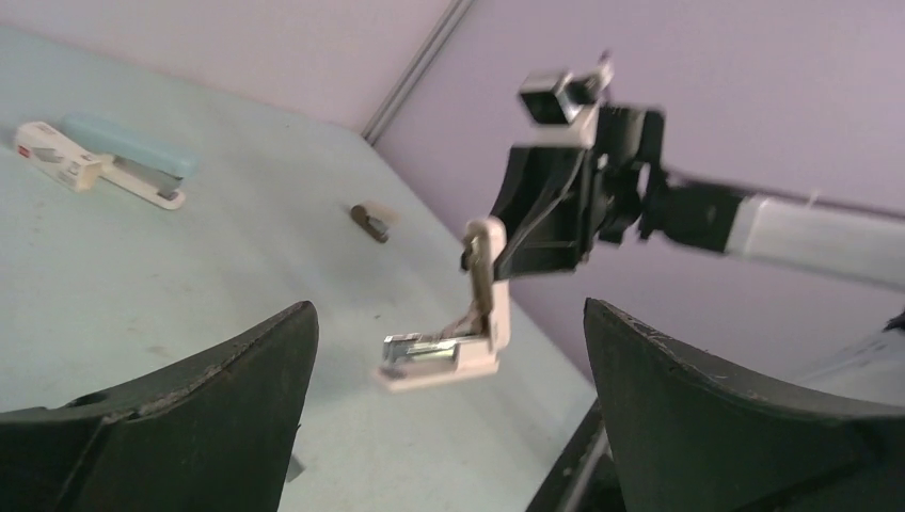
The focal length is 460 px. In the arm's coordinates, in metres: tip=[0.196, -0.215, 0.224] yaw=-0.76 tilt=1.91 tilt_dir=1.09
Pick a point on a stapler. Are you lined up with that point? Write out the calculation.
Stapler: at (148, 165)
Going straight down, the gripper lands: below the image
Offset right in the image ≈ -0.200 m
Offset up in the image ≈ 0.273 m
Image right, in the arm's axes = (cos(yaw), sin(yaw)) = (cos(-0.76), sin(-0.76)) = (0.725, -0.689)
Image up, in the arm's axes = (-sin(yaw), cos(yaw)) = (0.689, 0.725)
Move = offset right × image right + offset up × image up = -0.200 × (0.725, -0.689) + 0.273 × (0.689, 0.725) = (0.043, 0.336) m
New position = tip + move = (0.196, -0.215) + (0.043, 0.336) = (0.239, 0.121) m
Distance to move = √(0.043² + 0.336²) = 0.339 m
Lined up (within 0.02 m)? 0.339 ≥ 0.02, so no
